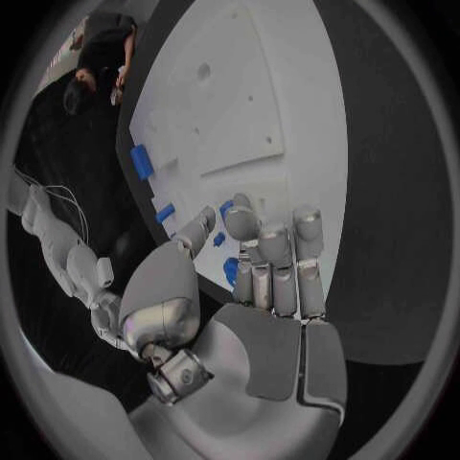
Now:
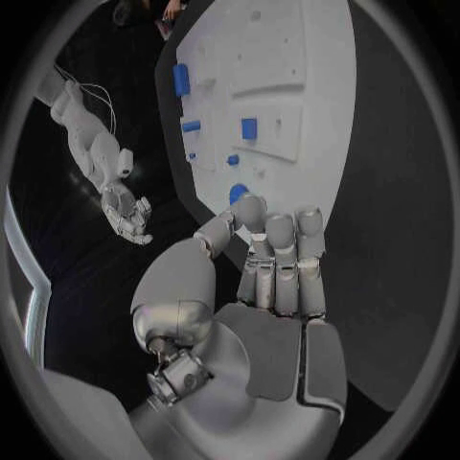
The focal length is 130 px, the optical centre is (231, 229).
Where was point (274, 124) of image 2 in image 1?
[257, 202]
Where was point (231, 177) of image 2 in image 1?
[222, 253]
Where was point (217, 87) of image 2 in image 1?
[181, 167]
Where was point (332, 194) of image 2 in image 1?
[332, 248]
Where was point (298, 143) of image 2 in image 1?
[288, 213]
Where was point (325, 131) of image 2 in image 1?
[315, 193]
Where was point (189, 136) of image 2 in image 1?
[167, 221]
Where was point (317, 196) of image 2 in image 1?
[318, 254]
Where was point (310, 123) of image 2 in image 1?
[297, 188]
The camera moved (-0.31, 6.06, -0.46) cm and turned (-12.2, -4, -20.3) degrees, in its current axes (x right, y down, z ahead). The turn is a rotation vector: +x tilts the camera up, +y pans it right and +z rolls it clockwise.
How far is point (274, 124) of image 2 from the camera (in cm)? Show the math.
Match in image 1: (257, 202)
Lens distortion: too large to triangulate
Depth by eye ~ 12.6 cm
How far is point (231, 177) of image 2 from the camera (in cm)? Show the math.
Match in image 1: (222, 253)
Lens distortion: too large to triangulate
Depth by eye ~ 24.4 cm
